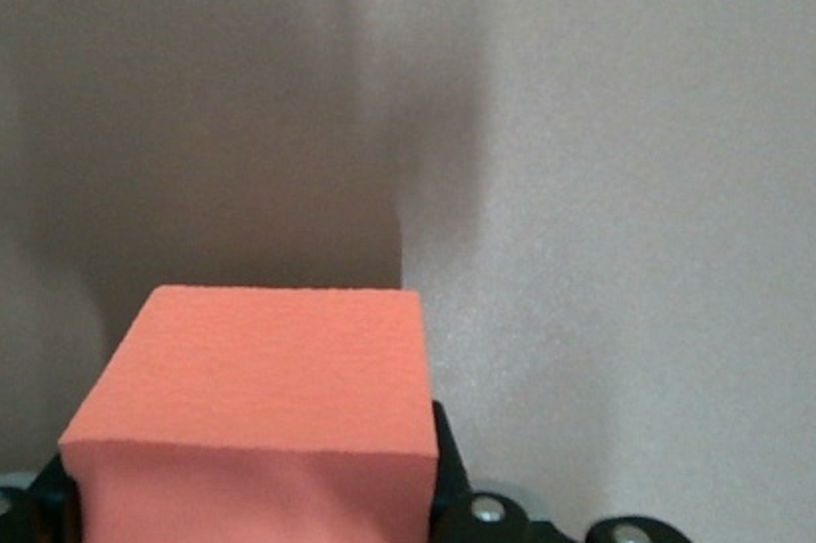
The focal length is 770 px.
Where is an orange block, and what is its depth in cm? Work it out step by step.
Location: (247, 450)
Edge pixels: (64, 463), (434, 463)
Apparent size = 434 - 64 = 370 px
Actual size: about 5.9 cm
Distance from the camera = focal length * actual size / apparent size = 770 * 5.9 / 370 = 12.3 cm
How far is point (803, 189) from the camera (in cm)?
17.6
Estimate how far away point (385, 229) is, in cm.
18.1
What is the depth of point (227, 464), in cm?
12.2
